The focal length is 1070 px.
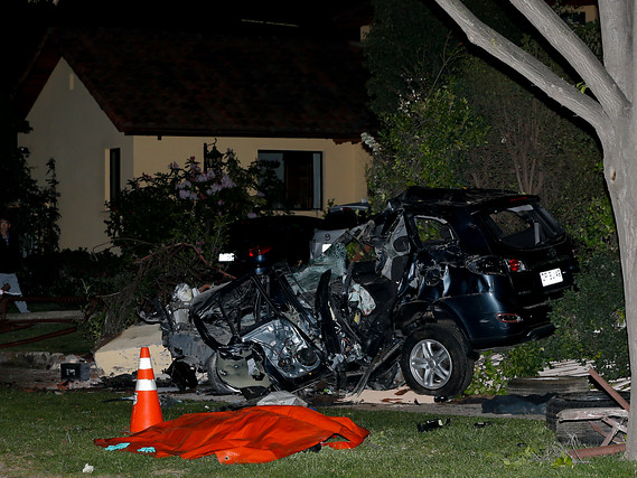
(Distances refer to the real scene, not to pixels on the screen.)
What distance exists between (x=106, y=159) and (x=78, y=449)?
20555mm

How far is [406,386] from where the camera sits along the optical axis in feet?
37.4

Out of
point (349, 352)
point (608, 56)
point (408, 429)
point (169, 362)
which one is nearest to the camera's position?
point (608, 56)

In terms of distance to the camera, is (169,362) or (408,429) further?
(169,362)

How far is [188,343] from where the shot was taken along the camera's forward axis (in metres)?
11.9

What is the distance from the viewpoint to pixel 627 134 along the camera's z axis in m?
6.81

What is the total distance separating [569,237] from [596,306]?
1.09 m

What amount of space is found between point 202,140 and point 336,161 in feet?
12.7

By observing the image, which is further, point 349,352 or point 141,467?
point 349,352

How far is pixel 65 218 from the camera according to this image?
29.4 meters

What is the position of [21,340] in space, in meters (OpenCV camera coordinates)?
(-4.46, 1.53, 16.10)

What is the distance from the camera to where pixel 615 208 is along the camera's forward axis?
6.90 meters

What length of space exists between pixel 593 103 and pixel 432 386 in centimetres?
424

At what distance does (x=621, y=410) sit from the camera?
24.7 ft

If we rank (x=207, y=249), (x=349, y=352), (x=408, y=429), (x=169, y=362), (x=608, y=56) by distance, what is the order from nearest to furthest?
(x=608, y=56) → (x=408, y=429) → (x=349, y=352) → (x=169, y=362) → (x=207, y=249)

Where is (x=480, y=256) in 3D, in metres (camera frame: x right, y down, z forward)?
(1.56, 0.17, 10.26)

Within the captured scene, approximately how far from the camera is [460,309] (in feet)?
33.8

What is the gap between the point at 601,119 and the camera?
22.8 ft

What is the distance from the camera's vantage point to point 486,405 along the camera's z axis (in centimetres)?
974

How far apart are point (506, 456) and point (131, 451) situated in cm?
272

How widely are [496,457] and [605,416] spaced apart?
3.01 feet

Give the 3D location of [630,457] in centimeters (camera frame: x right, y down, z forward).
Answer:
(203, 142, 691)

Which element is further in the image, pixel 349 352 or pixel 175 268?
pixel 175 268
